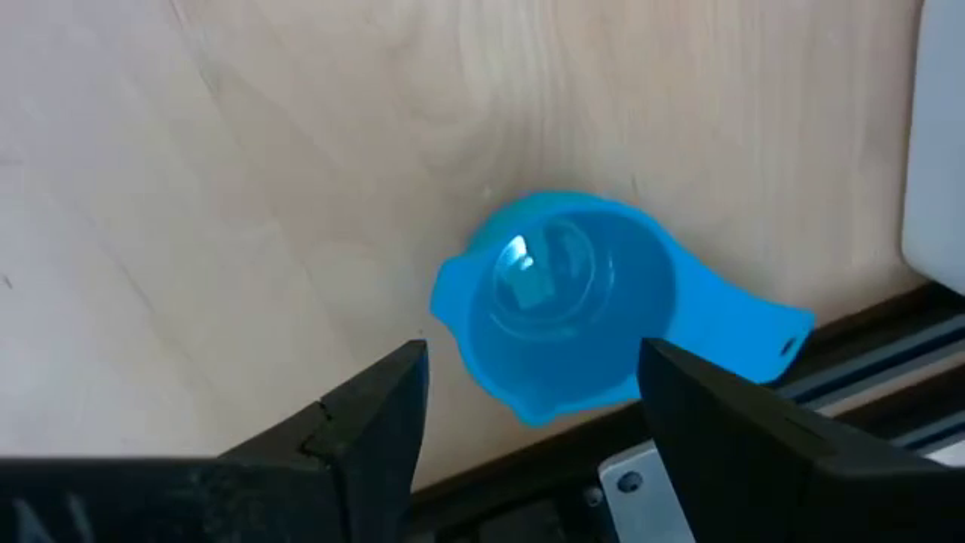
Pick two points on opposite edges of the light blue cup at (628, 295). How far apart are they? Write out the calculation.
Physical size ~ 6.2 cm
Endpoints: (556, 415), (667, 231)
Size in pixels = sqrt((667 - 556)**2 + (415 - 231)**2) = 215 px
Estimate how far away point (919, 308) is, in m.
0.195
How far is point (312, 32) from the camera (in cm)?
12.3
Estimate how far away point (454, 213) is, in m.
0.150
